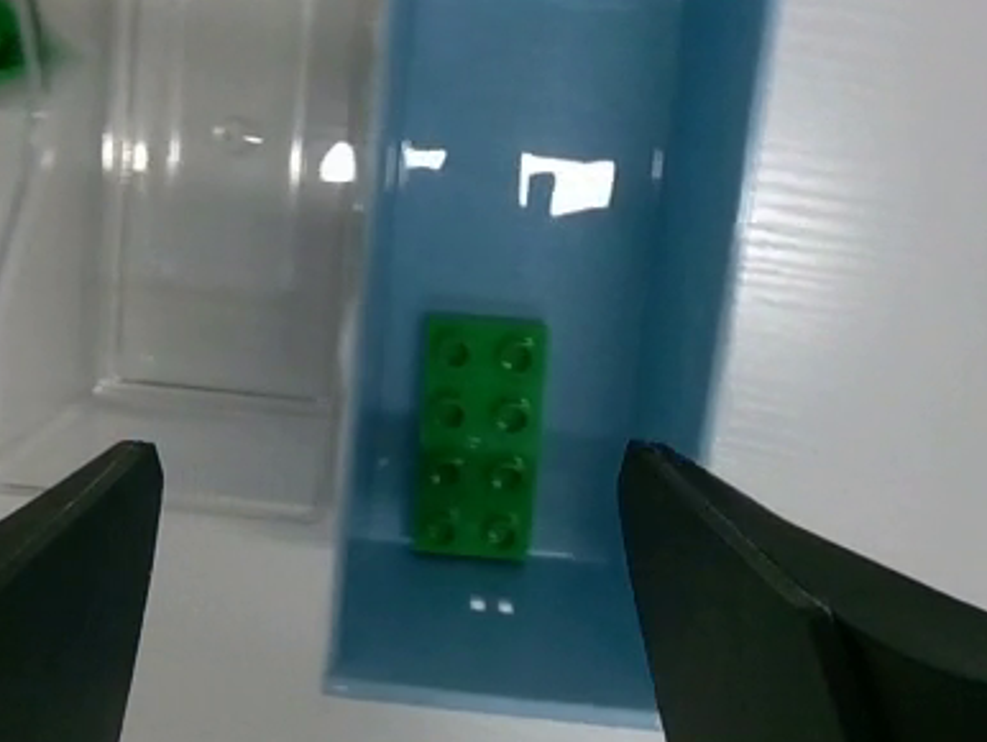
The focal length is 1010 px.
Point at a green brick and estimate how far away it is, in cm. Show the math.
Location: (481, 382)
Endpoints: (469, 557), (488, 317)
Size in the image = √((488 − 469)² + (557 − 317)²) = 241 px
Physical size ≈ 6.5 cm
Distance from the camera = focal length × physical size / size in the image = 1010 × 6.5 / 241 = 27.2 cm
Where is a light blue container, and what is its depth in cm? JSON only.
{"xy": [579, 16], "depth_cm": 25.3}
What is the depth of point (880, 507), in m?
0.273
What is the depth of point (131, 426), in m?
0.278
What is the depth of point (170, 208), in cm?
26.8
